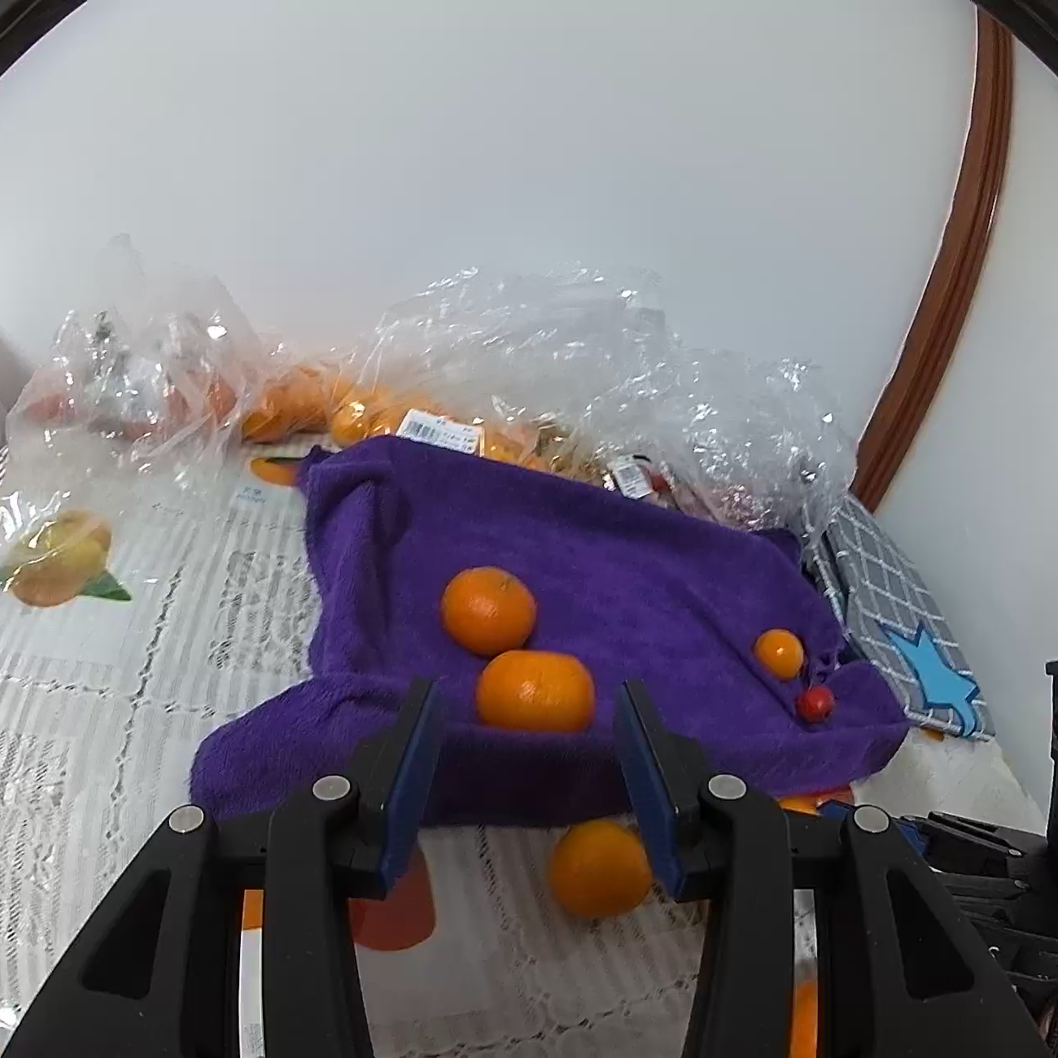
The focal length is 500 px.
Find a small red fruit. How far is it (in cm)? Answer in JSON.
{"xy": [814, 703], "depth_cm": 24.6}
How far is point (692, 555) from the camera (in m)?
0.37
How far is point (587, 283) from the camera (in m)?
0.32
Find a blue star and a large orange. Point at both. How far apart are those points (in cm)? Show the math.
Blue star: pixel (941, 681), depth ~ 34.7 cm
Large orange: pixel (488, 608), depth ~ 20.7 cm
Offset across the image ~ 42.1 cm
Depth offset = 34.7 - 20.7 = 14.0 cm
Distance = sqrt(offset across the image**2 + depth offset**2) = sqrt(42.1**2 + 14.0**2) = 44.4 cm
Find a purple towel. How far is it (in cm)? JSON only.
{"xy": [660, 596], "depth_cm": 31.9}
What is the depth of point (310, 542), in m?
0.22
